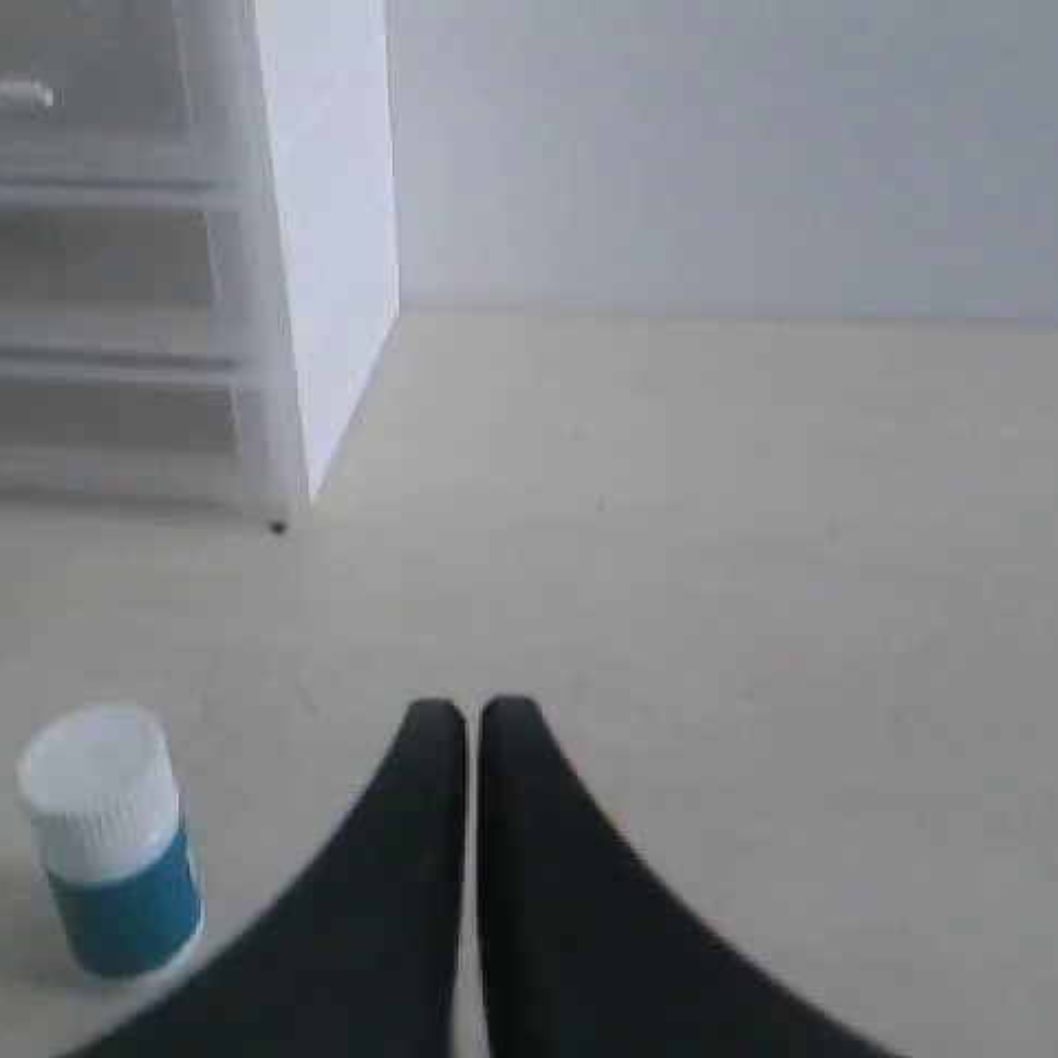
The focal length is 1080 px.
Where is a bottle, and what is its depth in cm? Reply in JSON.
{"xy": [115, 843], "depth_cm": 27.3}
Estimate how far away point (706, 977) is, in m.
0.068
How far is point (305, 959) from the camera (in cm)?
6.9
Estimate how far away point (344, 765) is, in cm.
36.7
